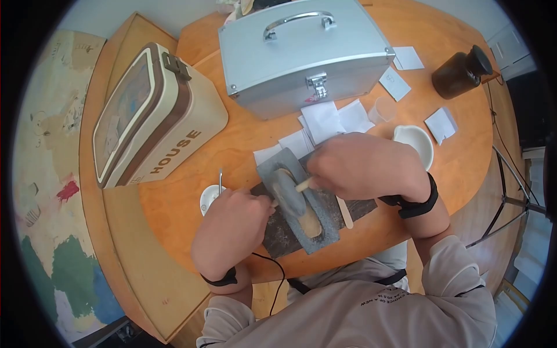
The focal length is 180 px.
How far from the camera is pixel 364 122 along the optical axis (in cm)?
30.9

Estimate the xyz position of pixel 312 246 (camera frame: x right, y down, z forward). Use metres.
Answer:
(0.044, 0.109, 0.266)

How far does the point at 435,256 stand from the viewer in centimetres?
17.3

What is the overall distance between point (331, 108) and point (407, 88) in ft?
0.636

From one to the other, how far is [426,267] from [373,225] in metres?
0.156

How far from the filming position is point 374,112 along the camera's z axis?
308 mm

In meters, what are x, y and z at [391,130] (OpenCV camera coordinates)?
(0.210, -0.091, 0.299)

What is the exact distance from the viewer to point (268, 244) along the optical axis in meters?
0.337

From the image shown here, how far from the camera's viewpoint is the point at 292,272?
37.8cm

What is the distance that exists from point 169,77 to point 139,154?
145 mm

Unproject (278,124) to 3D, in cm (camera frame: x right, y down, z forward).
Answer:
(-1.4, -10.8, 35.3)

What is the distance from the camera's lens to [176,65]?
0.645 feet

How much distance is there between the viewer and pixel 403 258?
1.332 feet

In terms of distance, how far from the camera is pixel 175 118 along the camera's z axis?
8.75 inches

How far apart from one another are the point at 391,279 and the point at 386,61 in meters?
0.470

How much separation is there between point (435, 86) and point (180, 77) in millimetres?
535

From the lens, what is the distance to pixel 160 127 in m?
0.215

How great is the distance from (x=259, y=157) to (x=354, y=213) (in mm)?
212
